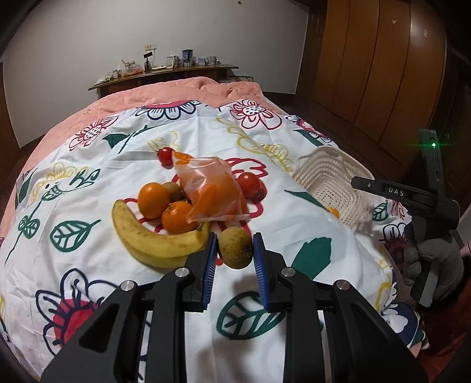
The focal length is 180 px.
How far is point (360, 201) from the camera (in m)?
0.32
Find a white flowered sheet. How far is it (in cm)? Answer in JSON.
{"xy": [85, 261], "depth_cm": 12.3}
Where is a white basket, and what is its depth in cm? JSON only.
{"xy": [326, 172], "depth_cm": 38.7}
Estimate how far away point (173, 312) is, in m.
0.05
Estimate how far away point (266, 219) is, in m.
0.19
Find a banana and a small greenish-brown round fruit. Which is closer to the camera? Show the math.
Banana: at (157, 250), depth ≈ 14.1 cm
Small greenish-brown round fruit: at (234, 239), depth ≈ 11.3 cm
Depths: 11.3 < 14.1
Closer: small greenish-brown round fruit
